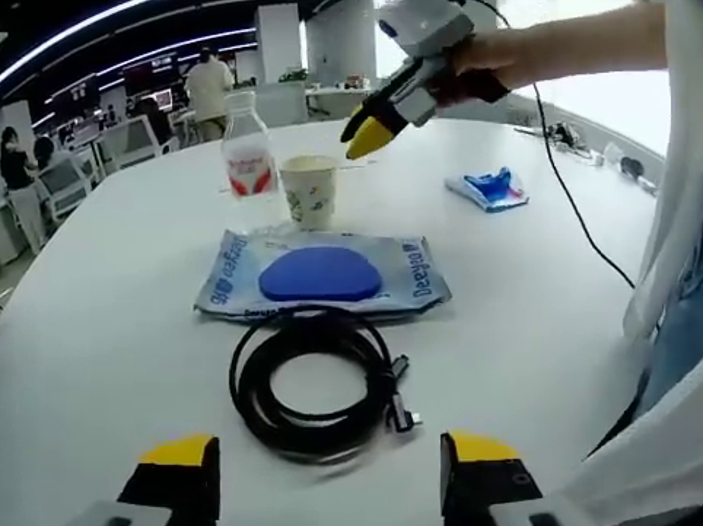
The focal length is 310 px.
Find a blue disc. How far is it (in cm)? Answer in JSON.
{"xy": [325, 273], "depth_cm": 28.2}
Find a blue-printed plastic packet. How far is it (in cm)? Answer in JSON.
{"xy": [413, 287], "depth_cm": 25.9}
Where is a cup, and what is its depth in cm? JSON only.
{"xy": [309, 175], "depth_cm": 31.0}
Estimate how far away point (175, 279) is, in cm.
31.4
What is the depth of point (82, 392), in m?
0.201
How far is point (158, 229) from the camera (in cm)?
41.9
